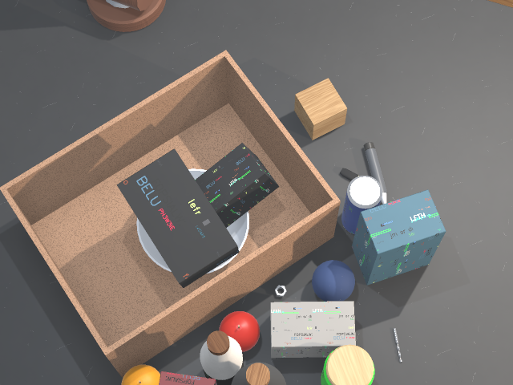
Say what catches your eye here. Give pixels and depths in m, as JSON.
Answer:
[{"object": "bottle", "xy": [221, 358], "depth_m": 1.374}, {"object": "box", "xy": [397, 237], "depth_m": 1.458}]

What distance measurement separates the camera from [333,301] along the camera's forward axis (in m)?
1.56

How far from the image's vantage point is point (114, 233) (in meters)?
1.64

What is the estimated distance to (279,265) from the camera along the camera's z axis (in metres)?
1.57

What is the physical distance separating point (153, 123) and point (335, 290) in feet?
1.27

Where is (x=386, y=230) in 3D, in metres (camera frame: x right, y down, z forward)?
(0.187, 0.055, 1.462)

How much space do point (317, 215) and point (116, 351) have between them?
344 millimetres

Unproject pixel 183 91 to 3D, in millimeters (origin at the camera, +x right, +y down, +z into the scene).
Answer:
(-114, -157, 1575)

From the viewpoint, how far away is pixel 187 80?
5.098ft

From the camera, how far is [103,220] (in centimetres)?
164.8

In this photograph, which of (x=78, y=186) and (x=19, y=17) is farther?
(x=19, y=17)

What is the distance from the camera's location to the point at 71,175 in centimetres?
158.4

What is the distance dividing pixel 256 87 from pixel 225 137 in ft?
0.35

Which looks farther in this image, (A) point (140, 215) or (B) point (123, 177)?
(B) point (123, 177)

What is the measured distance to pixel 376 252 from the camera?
1.45 m

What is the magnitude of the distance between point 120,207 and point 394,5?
0.60m

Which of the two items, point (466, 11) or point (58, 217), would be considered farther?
point (466, 11)

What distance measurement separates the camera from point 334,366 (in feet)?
4.78
